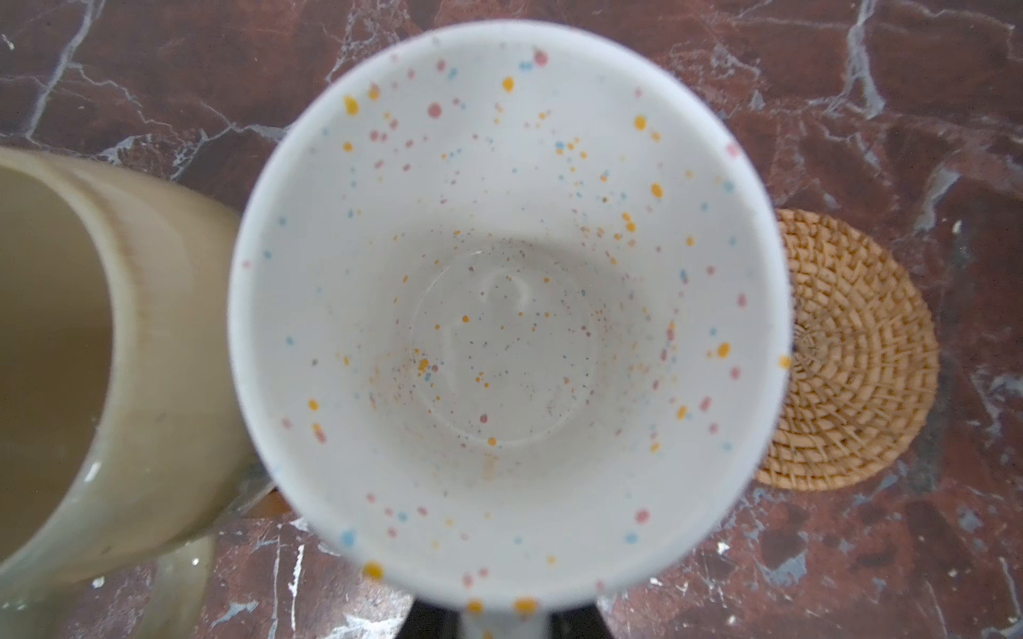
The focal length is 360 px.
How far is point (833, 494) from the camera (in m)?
0.144
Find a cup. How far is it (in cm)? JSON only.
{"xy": [509, 320], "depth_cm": 13.4}
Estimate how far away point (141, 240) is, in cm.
7.4
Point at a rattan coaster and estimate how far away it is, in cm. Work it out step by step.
Location: (865, 351)
Edges: (842, 486), (862, 233)
Apparent size = sqrt((862 - 842)^2 + (486 - 233)^2) = 254 px
True size ≈ 9.6 cm
Distance = focal length * true size / apparent size = 360 * 9.6 / 254 = 13.6 cm
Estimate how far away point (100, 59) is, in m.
0.193
